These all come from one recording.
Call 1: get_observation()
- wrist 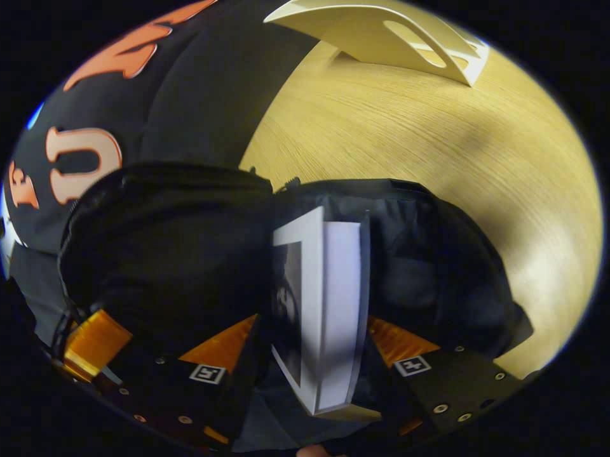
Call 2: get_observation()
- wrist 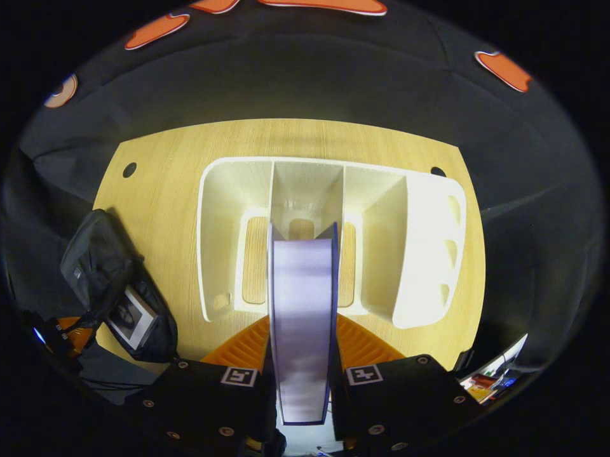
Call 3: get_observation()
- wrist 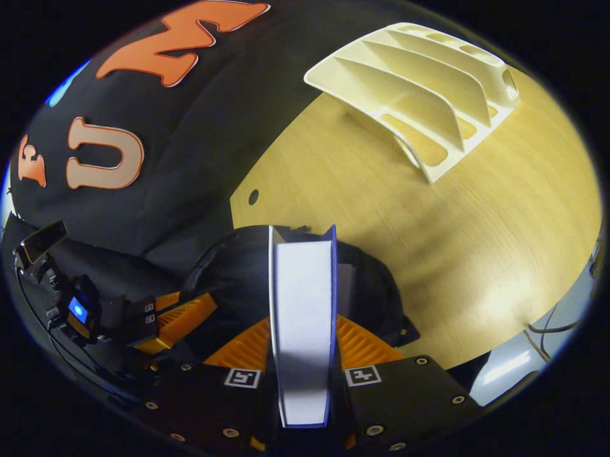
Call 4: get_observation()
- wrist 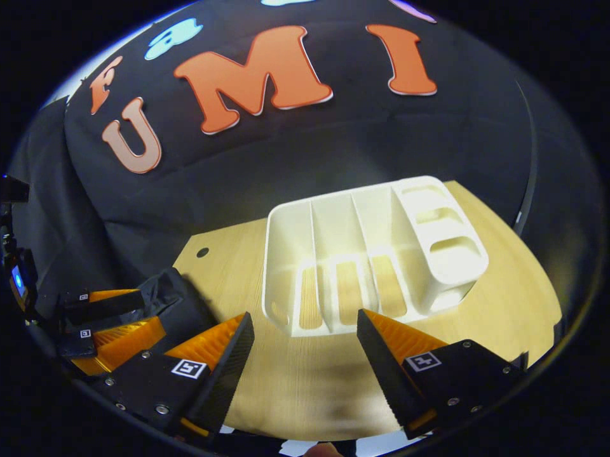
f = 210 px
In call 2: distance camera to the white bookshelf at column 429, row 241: 8.5 inches
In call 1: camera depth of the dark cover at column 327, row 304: 3.3 inches
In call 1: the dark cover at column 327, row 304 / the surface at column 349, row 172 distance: 9.1 inches
